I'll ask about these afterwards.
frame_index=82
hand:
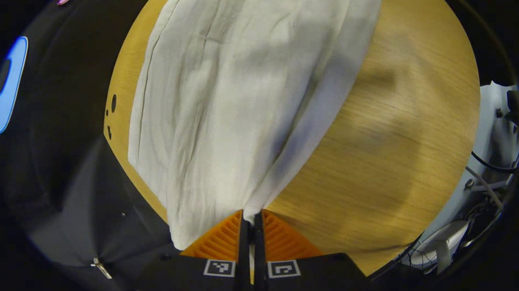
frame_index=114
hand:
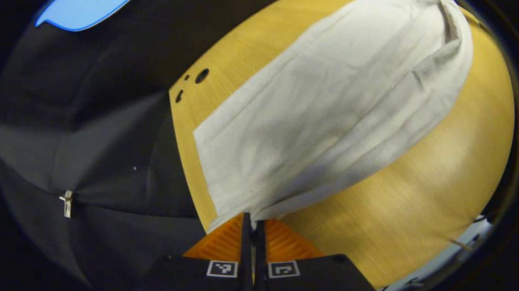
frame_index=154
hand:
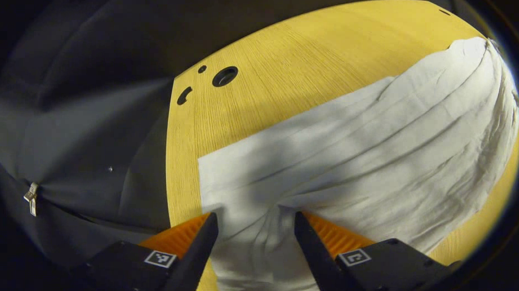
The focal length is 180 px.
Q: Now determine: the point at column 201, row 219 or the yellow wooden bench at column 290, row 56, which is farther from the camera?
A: yellow wooden bench at column 290, row 56
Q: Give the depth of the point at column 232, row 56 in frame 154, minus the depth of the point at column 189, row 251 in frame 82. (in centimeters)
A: 22.9
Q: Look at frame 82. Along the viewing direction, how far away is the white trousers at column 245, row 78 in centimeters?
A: 13.3
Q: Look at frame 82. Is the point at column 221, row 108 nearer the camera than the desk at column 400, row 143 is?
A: No.
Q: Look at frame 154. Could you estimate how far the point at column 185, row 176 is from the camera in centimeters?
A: 21.9
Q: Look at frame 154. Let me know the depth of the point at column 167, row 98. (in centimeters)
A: 39.8
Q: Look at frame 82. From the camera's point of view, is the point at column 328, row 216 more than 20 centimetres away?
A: No.
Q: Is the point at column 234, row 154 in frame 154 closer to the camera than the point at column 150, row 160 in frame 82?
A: Yes.
